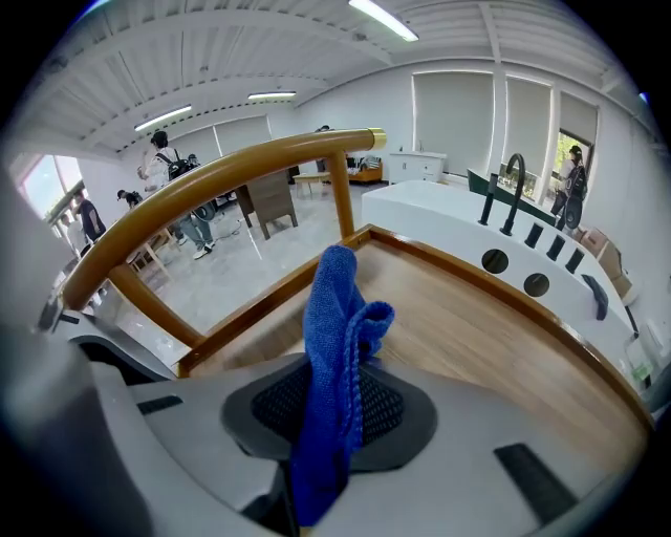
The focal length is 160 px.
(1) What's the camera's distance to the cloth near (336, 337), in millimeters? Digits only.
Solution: 93
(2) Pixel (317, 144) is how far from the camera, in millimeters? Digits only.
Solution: 126
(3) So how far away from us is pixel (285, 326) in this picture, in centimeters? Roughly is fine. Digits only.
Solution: 14
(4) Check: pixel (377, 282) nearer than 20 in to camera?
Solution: yes
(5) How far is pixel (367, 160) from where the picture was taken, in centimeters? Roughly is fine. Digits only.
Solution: 295
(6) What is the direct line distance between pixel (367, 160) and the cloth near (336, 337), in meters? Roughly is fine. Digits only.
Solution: 3.93
